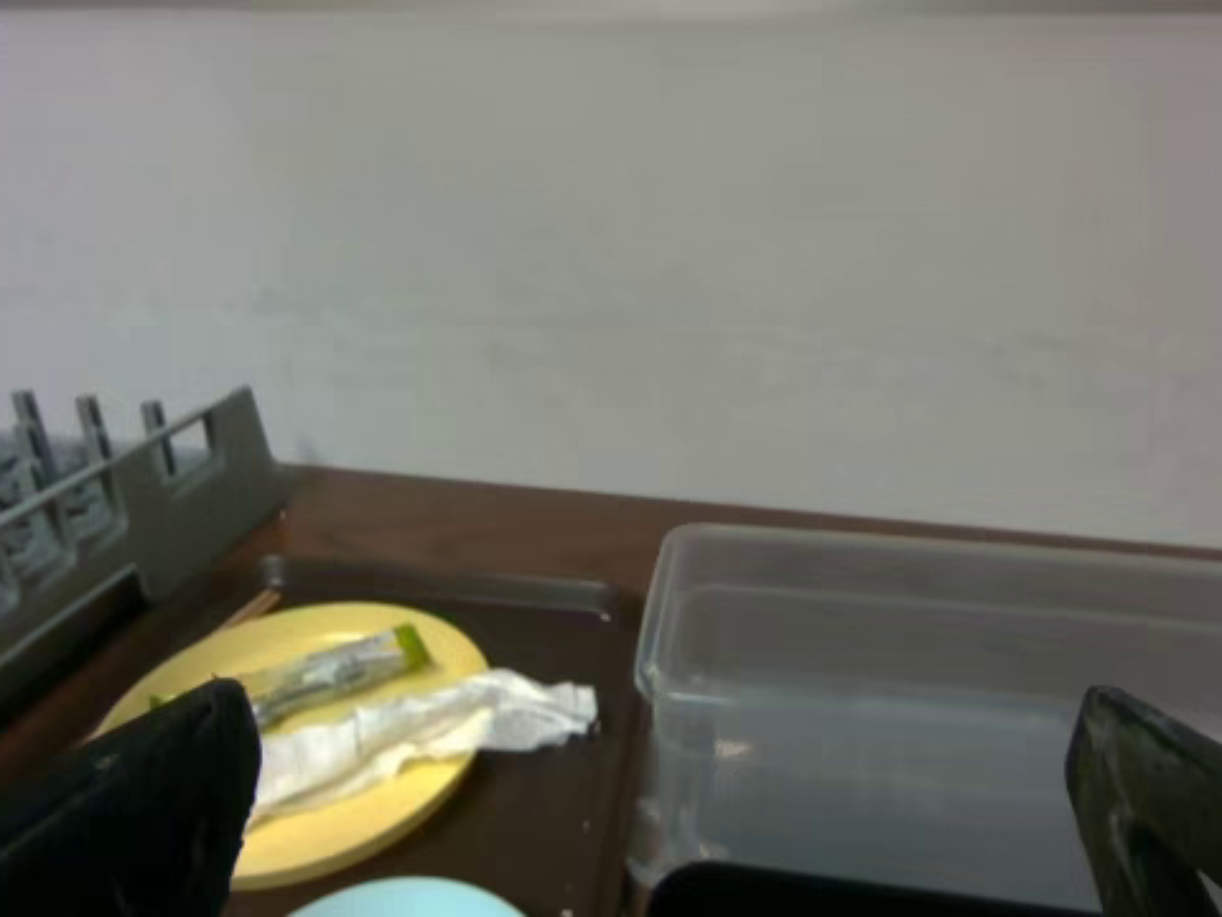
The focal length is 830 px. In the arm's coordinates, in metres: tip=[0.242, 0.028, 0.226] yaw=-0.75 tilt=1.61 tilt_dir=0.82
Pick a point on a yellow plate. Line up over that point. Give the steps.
Yellow plate: pixel (316, 841)
Going straight down, the gripper lands: below the image
Gap right in the image ≈ -0.150 m
Gap up in the image ≈ 0.190 m
Image right, in the arm's axes = (cos(yaw), sin(yaw)) = (cos(-0.75), sin(-0.75)) = (0.732, -0.682)
Image up, in the arm's axes = (-sin(yaw), cos(yaw)) = (0.682, 0.732)
Move = gap right * image right + gap up * image up = -0.150 * (0.732, -0.682) + 0.190 * (0.682, 0.732) = (0.020, 0.241) m
Goal = tip + move = (0.242, 0.028) + (0.020, 0.241) = (0.262, 0.269) m
Distance to move = sqrt(0.020^2 + 0.241^2) = 0.242 m
Already lined up (within 0.02 m)? 0.242 >= 0.02, so no
